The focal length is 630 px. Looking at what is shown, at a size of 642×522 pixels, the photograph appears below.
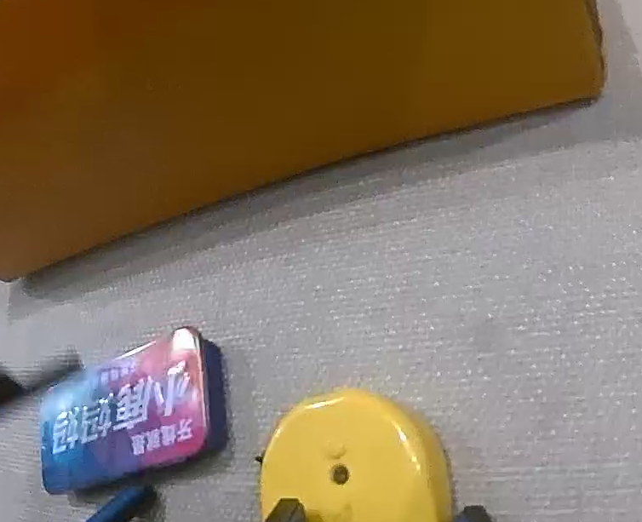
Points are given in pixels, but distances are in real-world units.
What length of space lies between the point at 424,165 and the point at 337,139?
0.03 metres

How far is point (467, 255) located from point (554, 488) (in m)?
0.07

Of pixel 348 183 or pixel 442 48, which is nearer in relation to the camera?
pixel 442 48

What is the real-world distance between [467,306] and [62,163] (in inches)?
5.78

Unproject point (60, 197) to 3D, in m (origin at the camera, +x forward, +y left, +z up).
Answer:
(0.235, 0.100, 0.027)

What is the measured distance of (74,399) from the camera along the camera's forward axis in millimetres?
223

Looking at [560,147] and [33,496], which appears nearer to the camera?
[560,147]

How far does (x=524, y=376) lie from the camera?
162 mm

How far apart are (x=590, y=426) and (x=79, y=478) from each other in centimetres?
16.9

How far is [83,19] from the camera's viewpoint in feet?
0.54

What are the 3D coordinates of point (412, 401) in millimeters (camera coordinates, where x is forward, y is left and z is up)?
(176, -25, -39)

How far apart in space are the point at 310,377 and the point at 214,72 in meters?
0.10

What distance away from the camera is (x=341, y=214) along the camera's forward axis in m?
0.22

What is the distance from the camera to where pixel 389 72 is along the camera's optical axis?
18.7cm

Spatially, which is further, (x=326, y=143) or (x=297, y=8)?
(x=326, y=143)

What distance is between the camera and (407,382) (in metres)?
0.18

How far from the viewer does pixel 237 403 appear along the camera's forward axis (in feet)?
0.67

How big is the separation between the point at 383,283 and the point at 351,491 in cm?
7.5

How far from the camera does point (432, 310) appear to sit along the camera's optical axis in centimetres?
18.7

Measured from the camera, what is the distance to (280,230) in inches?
9.08

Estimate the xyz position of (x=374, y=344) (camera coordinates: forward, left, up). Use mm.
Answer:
(192, -16, -25)
